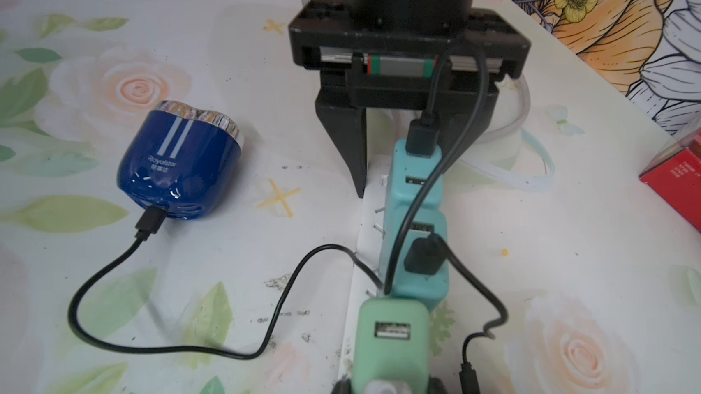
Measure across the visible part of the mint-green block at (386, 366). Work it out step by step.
Actual size ~ 2.1 cm
Endpoints: (353, 365), (428, 369)
Apparent size = sqrt((428 - 353)**2 + (369 - 365)**2) = 75 px
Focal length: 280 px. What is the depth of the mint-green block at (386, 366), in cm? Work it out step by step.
Depth = focal length * actual size / apparent size = 280 * 2.1 / 75 = 7.8 cm
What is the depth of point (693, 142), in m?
0.261
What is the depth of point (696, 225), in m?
0.275
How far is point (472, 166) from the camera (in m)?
0.247
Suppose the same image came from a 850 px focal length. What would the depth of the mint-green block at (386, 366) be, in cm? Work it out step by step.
Depth = focal length * actual size / apparent size = 850 * 2.1 / 75 = 23.8 cm
